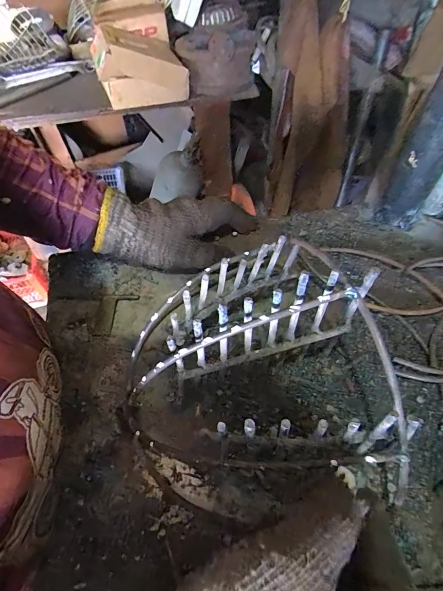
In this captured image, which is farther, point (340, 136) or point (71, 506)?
point (340, 136)

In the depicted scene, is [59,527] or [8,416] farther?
[59,527]

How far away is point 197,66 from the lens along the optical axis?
92.7 cm

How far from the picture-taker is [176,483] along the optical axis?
0.265m

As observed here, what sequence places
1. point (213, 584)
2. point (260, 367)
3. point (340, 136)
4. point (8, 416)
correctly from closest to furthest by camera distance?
1. point (213, 584)
2. point (8, 416)
3. point (260, 367)
4. point (340, 136)

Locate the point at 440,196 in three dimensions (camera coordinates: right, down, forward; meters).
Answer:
(0.269, -0.122, 0.415)

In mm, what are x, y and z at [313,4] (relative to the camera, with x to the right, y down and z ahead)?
(192, -609, 706)

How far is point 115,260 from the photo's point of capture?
0.388 meters

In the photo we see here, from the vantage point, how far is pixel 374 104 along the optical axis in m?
0.918

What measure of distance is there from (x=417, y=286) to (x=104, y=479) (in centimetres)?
36.1

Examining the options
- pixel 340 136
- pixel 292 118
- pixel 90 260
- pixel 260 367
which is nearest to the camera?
pixel 260 367

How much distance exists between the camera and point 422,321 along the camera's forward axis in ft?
1.140

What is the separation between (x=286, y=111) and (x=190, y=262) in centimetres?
71.2

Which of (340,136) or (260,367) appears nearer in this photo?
(260,367)

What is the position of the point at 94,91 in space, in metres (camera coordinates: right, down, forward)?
(-0.434, -0.695, 1.151)

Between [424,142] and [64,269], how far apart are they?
405 millimetres

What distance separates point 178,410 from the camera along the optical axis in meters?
0.295

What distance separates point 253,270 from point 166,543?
222 mm

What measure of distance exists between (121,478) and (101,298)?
17.7 centimetres

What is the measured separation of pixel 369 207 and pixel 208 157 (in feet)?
2.552

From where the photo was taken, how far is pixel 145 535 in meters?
0.243

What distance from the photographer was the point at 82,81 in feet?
3.773

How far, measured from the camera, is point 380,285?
38.0 centimetres
